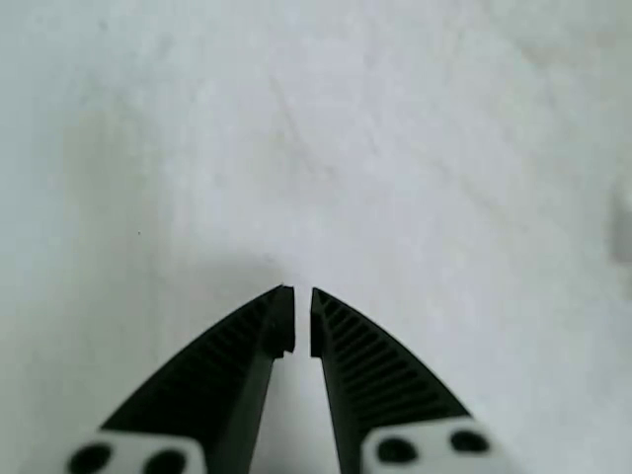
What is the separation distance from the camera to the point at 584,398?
0.136 metres

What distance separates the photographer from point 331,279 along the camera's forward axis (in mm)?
156

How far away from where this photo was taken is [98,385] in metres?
0.168

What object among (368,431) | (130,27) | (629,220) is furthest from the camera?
(130,27)

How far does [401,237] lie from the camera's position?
6.01 inches

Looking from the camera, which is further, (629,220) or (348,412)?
(629,220)

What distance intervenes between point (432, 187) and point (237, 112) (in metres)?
0.078

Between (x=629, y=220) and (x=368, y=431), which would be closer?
(x=368, y=431)

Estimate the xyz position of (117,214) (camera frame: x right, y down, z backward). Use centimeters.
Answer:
(-7.7, -0.8, -17.5)

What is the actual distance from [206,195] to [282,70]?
5.5 cm

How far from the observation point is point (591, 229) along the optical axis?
5.58 inches

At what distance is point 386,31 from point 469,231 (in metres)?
0.078

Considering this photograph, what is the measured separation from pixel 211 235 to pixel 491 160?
102 mm

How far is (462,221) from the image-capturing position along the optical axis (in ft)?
0.490

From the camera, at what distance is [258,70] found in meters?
0.170

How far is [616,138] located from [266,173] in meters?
0.117

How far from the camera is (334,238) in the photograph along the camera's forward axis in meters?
0.157

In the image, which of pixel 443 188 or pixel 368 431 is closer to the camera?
pixel 368 431

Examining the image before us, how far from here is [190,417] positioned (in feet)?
0.272

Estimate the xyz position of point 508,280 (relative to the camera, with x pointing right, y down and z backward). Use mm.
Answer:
(62, 14, -144)

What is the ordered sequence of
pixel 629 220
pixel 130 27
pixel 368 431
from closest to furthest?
pixel 368 431 → pixel 629 220 → pixel 130 27

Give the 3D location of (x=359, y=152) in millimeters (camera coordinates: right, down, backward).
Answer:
(16, -30, -159)

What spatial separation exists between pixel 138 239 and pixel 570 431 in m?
0.161
